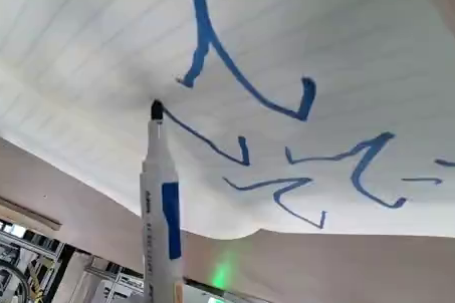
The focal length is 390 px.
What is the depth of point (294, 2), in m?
0.08
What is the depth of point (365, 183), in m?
0.14
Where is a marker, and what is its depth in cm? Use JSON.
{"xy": [160, 181], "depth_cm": 12.6}
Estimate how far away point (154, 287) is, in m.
0.13
